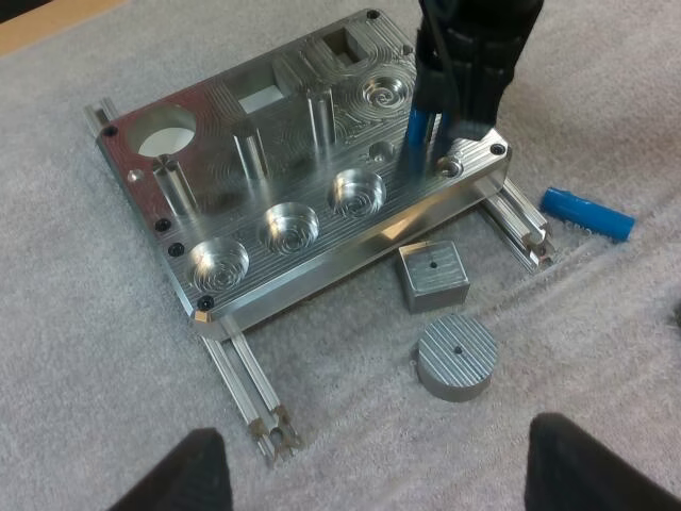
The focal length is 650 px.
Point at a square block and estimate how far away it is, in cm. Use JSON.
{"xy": [431, 270], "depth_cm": 43.6}
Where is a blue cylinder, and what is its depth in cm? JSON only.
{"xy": [561, 204], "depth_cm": 47.7}
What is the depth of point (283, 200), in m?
0.44
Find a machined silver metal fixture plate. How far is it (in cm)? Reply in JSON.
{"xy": [294, 185], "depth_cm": 44.1}
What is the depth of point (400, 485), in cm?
39.6
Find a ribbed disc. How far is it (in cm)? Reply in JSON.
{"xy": [458, 348], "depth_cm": 40.9}
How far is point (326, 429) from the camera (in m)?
0.41
